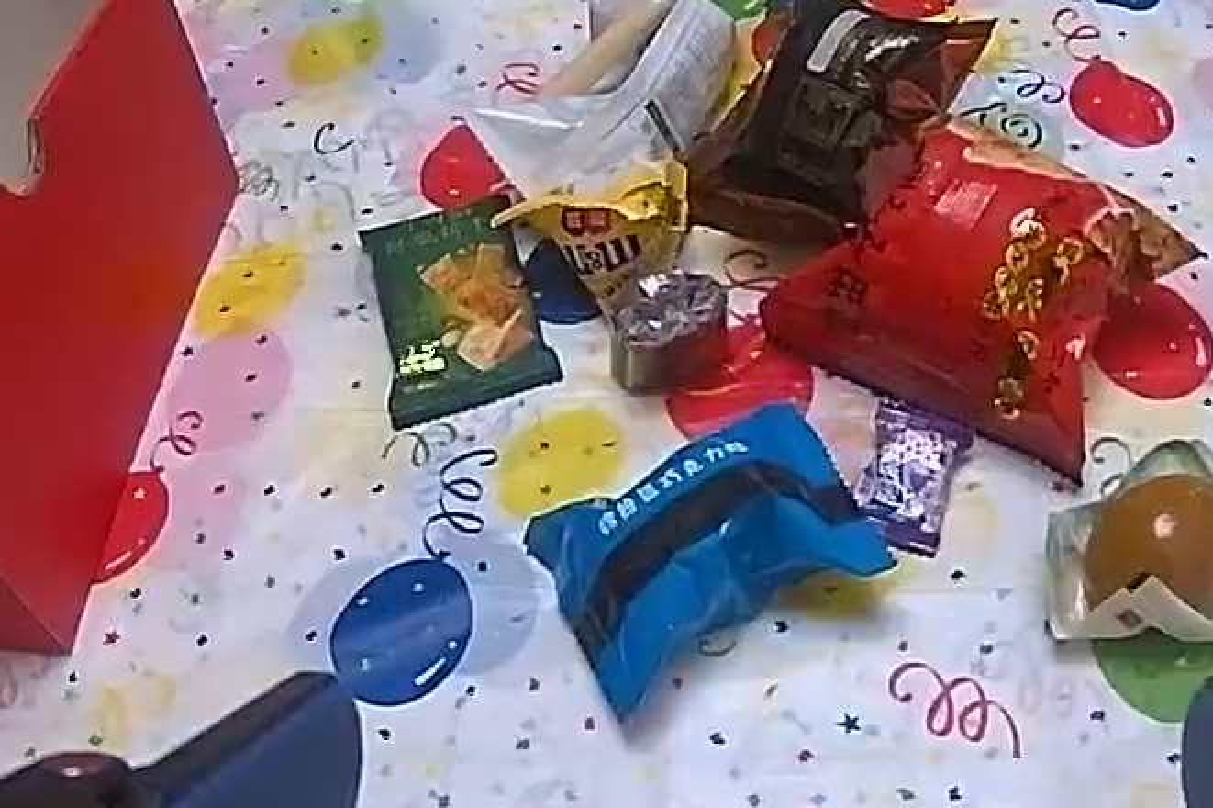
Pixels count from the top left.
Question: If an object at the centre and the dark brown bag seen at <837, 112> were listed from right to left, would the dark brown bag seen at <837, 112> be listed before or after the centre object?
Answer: Before

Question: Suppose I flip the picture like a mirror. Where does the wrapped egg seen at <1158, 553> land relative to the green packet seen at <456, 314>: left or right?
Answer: Left

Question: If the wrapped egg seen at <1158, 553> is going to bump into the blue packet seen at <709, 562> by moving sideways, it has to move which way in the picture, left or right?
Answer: Left

